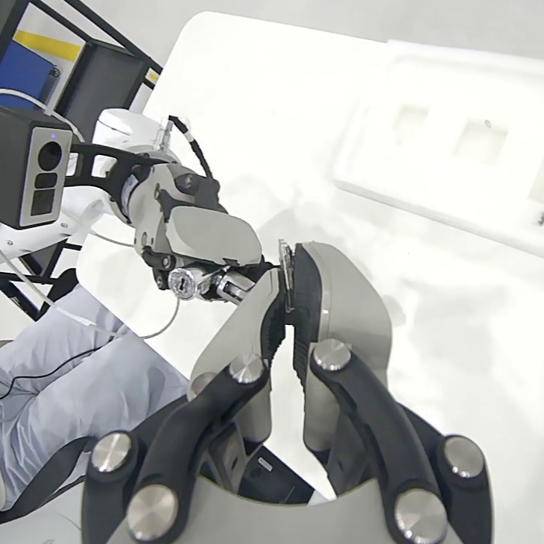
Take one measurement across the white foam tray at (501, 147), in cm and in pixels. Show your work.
True size ≈ 21.1 cm
Edges: (458, 227), (516, 57)
Size in the image = √((516 − 458)² + (227 − 57)²) = 180 px
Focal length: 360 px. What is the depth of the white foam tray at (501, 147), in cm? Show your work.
Depth = focal length × true size / size in the image = 360 × 21.1 / 180 = 42.2 cm
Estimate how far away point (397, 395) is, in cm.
44.8
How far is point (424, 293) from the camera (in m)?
0.451
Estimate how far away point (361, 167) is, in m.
0.467
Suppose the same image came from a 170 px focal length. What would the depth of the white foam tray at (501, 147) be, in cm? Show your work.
Depth = focal length × true size / size in the image = 170 × 21.1 / 180 = 19.9 cm
